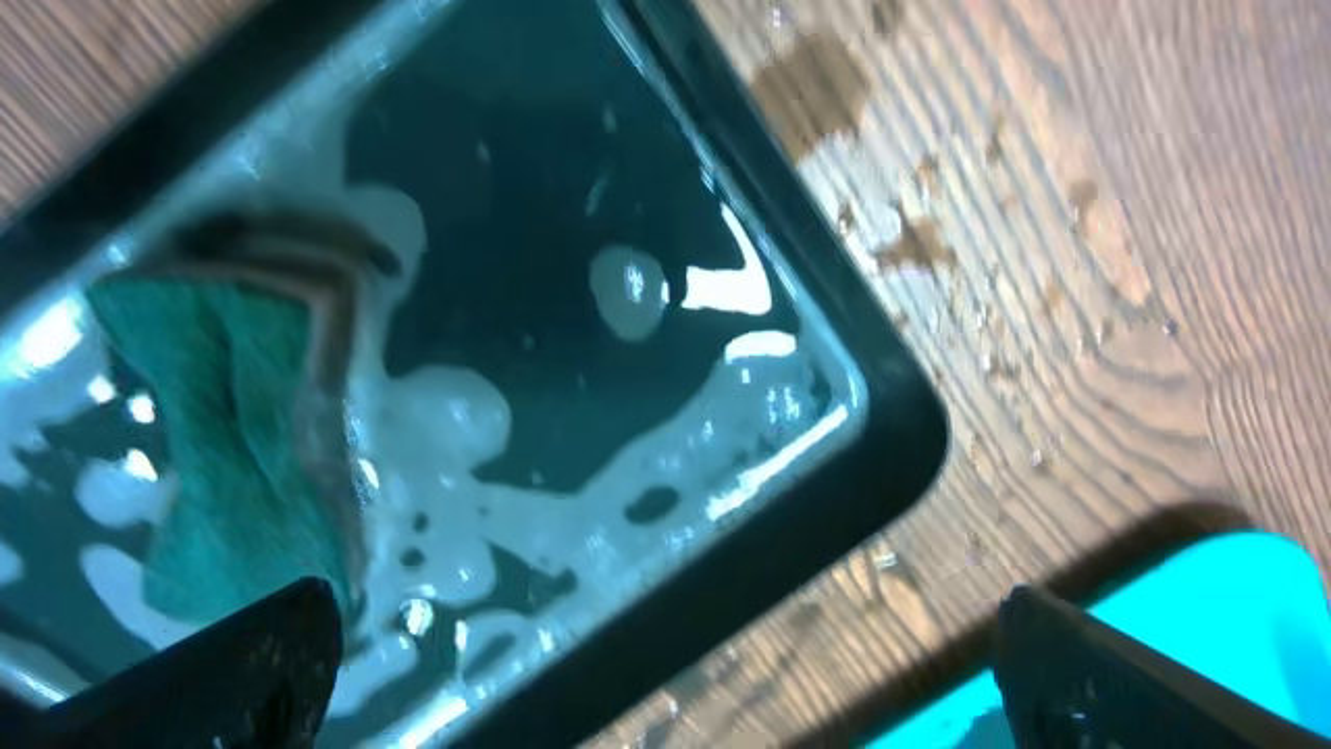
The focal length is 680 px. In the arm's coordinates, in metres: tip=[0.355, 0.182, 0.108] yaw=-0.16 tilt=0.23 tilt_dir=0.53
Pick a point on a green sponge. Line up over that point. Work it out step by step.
Green sponge: at (229, 450)
Going straight down, the gripper lands at: (599, 378)
Offset right in the image ≈ -0.097 m
Offset up in the image ≈ -0.011 m
Image right, in the arm's axes = (cos(yaw), sin(yaw)) = (cos(-0.16), sin(-0.16)) = (0.987, -0.159)
Image up, in the arm's axes = (-sin(yaw), cos(yaw)) = (0.159, 0.987)
Move = offset right × image right + offset up × image up = -0.097 × (0.987, -0.159) + (-0.011) × (0.159, 0.987) = (-0.097, 0.005) m
Goal = tip + move = (0.355, 0.182) + (-0.097, 0.005) = (0.258, 0.187) m
Length of the move = √((-0.097)² + 0.005²) = 0.097 m
Lined up before moving (within 0.02 m)? 0.097 ≥ 0.02, so no
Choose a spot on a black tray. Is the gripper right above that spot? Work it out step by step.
Black tray: at (622, 313)
Going straight down, the gripper lands at: (599, 378)
Offset right in the image ≈ 0.007 m
Offset up in the image ≈ 0.019 m
Image right, in the arm's axes = (cos(yaw), sin(yaw)) = (cos(-0.16), sin(-0.16)) = (0.987, -0.159)
Image up, in the arm's axes = (-sin(yaw), cos(yaw)) = (0.159, 0.987)
Move = offset right × image right + offset up × image up = 0.007 × (0.987, -0.159) + 0.019 × (0.159, 0.987) = (0.010, 0.018) m
Goal = tip + move = (0.355, 0.182) + (0.010, 0.018) = (0.365, 0.200) m
Length of the move = √(0.010² + 0.018²) = 0.021 m
Lined up (within 0.02 m)? 0.021 ≥ 0.02, so no
